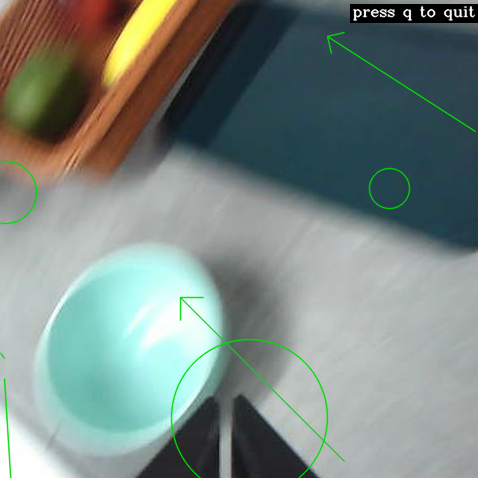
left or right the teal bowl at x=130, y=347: left
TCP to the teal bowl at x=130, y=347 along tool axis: 24.0 centimeters
